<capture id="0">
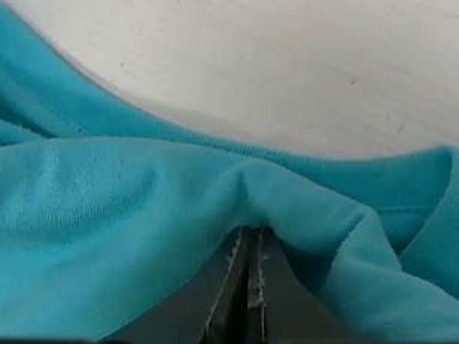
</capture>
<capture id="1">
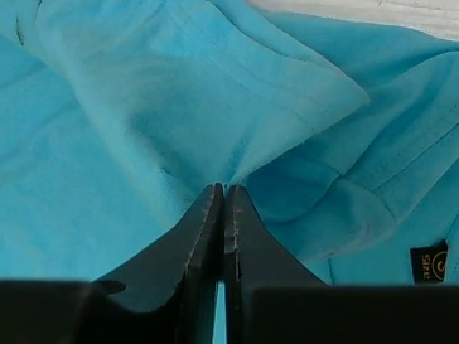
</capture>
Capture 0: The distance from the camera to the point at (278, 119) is 157mm.
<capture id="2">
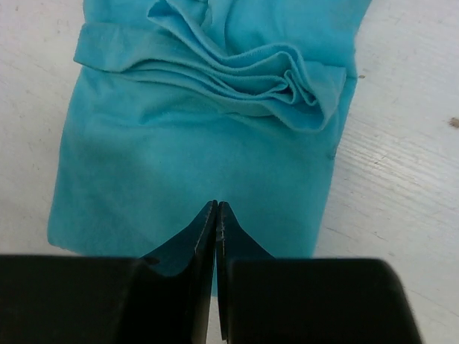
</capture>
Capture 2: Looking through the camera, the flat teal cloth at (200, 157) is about 181mm away.
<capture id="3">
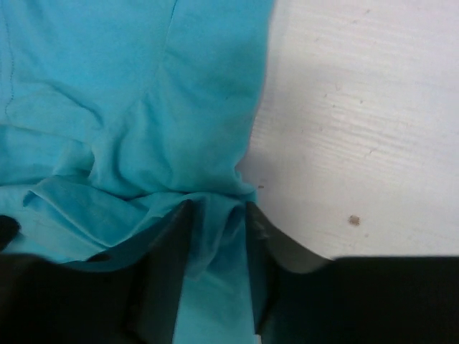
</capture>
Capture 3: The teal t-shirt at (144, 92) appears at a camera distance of 154mm.
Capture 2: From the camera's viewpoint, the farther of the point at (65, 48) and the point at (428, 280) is the point at (65, 48).
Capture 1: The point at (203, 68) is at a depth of 232mm.
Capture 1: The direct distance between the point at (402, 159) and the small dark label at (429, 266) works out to 52mm.
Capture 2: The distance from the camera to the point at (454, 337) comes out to 166mm.
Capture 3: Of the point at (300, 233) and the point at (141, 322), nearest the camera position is the point at (141, 322).
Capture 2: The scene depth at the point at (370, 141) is 169mm.
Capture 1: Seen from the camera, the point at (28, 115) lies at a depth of 316mm.
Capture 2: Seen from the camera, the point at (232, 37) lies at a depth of 163mm.
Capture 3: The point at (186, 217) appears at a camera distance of 137mm.
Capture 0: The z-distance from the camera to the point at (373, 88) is 149mm.
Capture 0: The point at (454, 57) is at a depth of 142mm.
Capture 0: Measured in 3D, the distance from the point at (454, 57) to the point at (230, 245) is 73mm.
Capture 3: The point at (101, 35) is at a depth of 152mm.
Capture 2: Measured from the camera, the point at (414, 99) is 161mm away.
